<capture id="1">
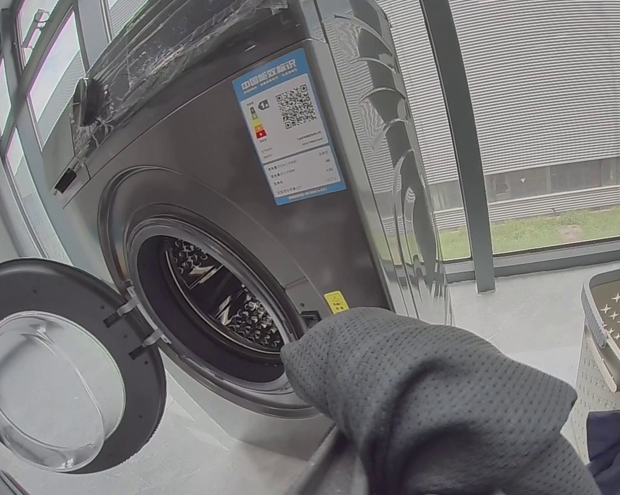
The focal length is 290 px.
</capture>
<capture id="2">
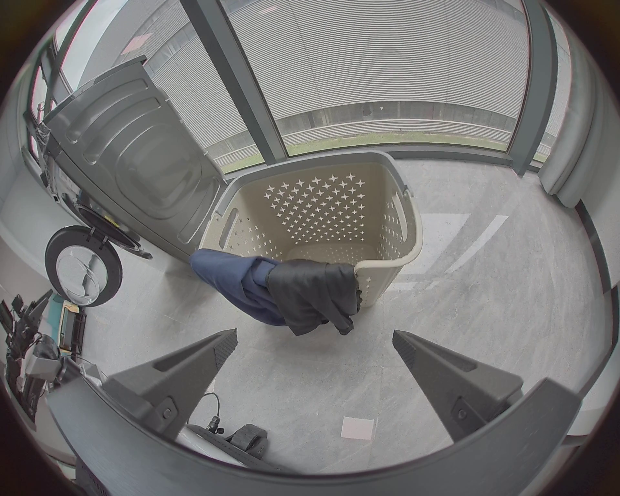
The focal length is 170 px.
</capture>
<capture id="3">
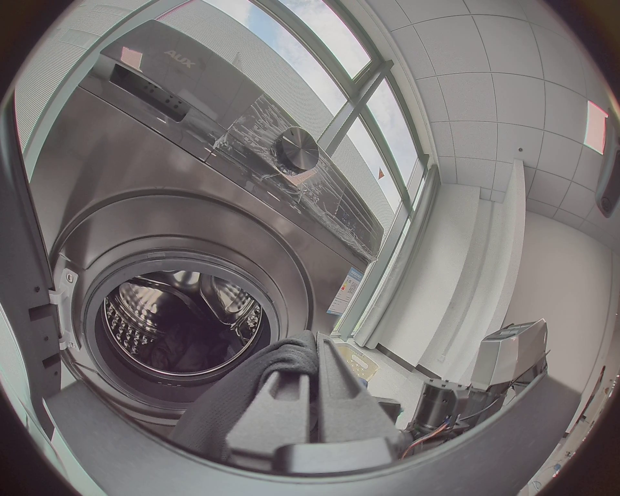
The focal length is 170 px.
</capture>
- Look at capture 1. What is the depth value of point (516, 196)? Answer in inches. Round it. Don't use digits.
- Thirty-two inches.
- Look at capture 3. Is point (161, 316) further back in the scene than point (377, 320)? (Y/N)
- N.
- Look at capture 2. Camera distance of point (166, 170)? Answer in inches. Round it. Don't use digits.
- Fifteen inches.
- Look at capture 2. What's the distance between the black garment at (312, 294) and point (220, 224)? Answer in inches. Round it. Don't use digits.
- Ten inches.
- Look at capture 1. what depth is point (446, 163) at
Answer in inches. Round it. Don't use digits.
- Thirty-three inches.
